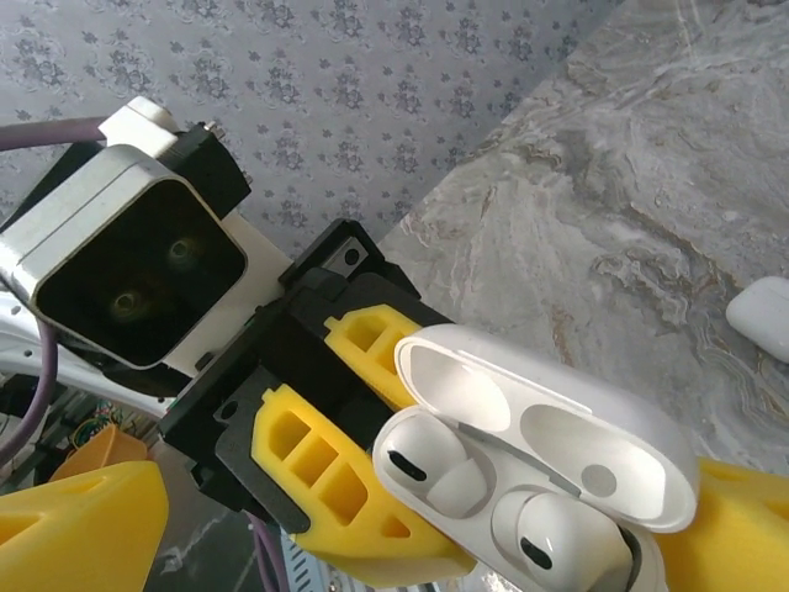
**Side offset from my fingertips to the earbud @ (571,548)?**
right 2.6 cm

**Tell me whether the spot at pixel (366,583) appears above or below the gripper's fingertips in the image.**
below

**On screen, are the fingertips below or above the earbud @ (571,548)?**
above

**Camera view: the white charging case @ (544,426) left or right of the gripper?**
right

